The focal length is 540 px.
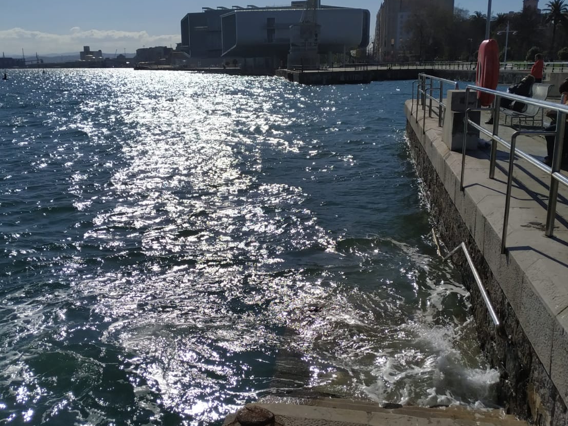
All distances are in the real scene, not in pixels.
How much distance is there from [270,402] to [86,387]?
1.98 m

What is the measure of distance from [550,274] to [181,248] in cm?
603

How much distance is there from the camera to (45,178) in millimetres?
14719

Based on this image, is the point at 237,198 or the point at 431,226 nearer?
the point at 431,226

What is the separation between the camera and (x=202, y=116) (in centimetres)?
3381

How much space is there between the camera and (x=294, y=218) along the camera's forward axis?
1005 centimetres

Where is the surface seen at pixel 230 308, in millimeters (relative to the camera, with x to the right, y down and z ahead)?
(-633, 1137, 6411)

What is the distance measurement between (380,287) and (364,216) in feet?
11.1

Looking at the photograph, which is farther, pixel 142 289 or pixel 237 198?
pixel 237 198

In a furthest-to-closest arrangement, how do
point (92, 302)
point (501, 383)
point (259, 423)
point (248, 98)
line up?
point (248, 98) > point (92, 302) > point (501, 383) > point (259, 423)

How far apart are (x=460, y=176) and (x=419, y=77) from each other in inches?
386

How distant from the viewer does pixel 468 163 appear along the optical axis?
7.58 metres

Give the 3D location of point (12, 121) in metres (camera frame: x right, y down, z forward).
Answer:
(-16.20, -5.44, 32.03)

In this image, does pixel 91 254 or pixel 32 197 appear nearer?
pixel 91 254

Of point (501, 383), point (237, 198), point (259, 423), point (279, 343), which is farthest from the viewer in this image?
point (237, 198)

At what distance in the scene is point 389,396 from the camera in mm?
4453

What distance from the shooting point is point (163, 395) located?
4.74 m

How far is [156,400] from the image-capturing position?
15.3ft

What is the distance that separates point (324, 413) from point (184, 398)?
1717 millimetres

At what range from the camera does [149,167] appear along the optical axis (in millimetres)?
16114

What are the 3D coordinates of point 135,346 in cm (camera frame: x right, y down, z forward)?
(-153, 137, 554)

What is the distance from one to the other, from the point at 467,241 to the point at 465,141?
1.36m

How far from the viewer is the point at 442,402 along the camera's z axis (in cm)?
427
